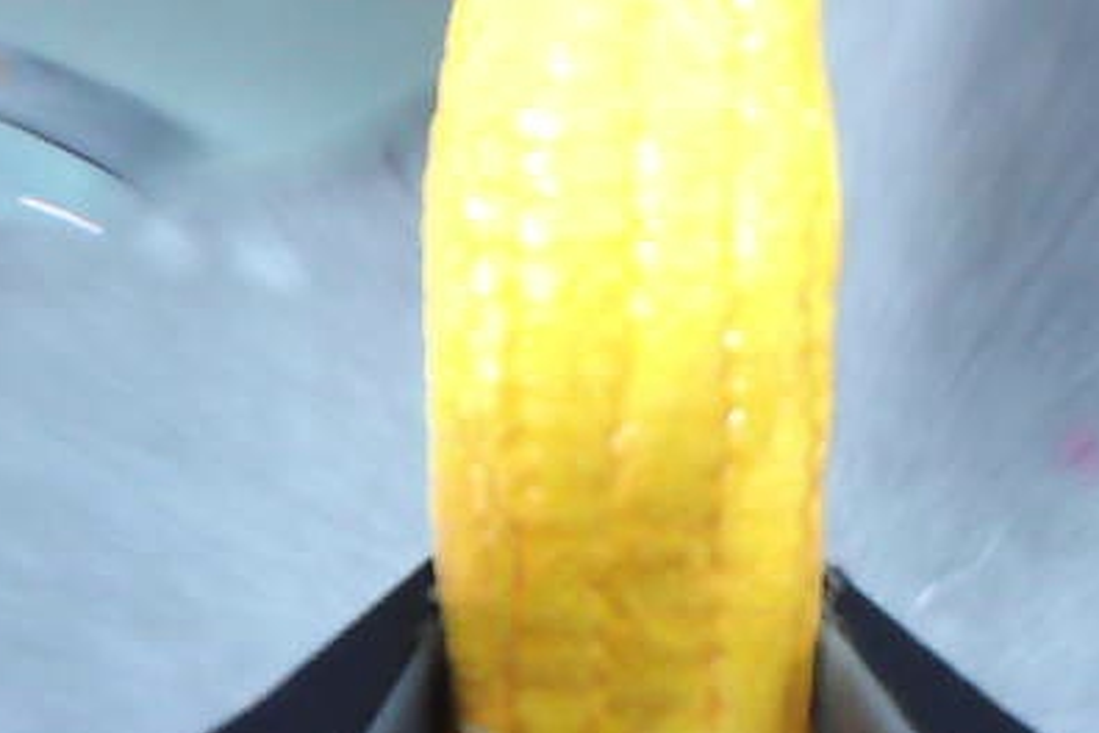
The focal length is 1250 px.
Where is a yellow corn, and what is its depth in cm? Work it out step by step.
Location: (631, 187)
Opposite edges: (427, 364), (830, 367)
Size in the image = √((830 − 427)² + (367 − 364)²) = 403 px
Real size ≈ 3.3 cm
Depth = focal length × real size ÷ size in the image = 1250 × 3.3 ÷ 403 = 10.2 cm
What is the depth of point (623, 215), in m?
0.10
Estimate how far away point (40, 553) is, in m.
0.28
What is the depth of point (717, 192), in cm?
9.7
